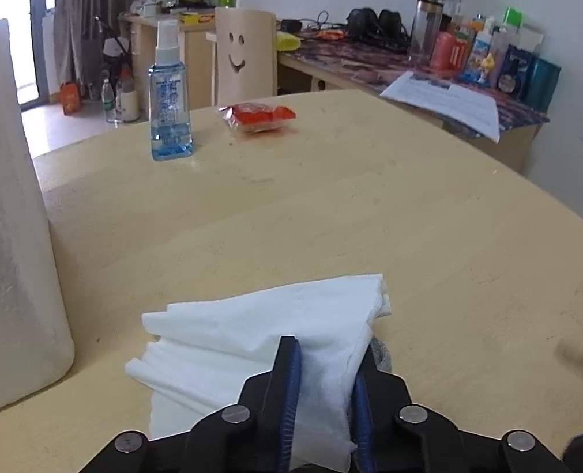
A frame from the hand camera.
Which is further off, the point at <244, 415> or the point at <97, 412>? the point at <97, 412>
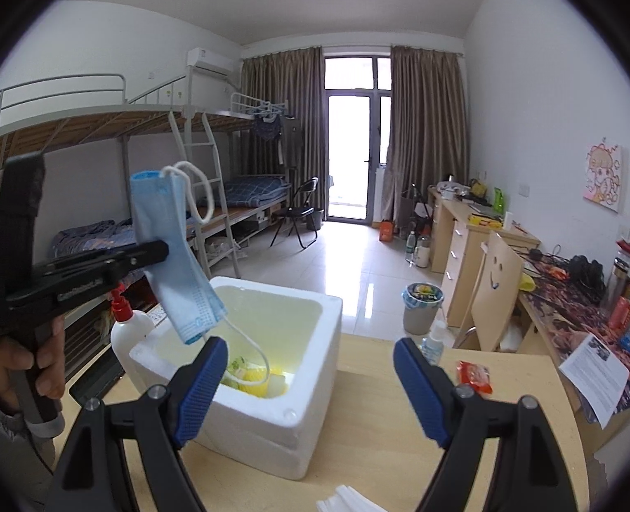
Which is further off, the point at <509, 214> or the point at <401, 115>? the point at <401, 115>
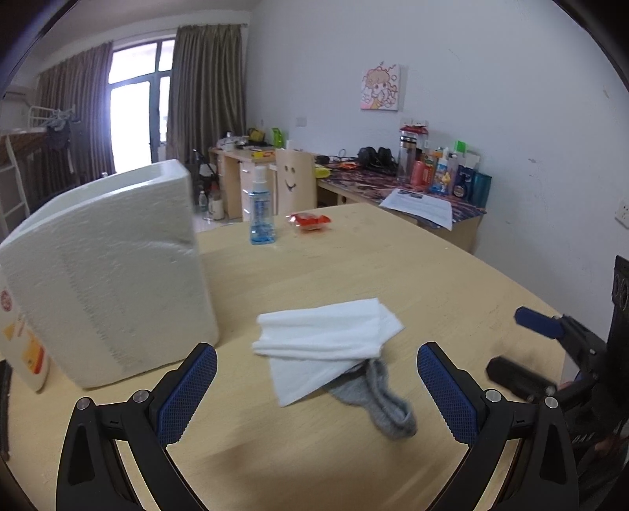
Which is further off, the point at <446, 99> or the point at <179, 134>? the point at <179, 134>
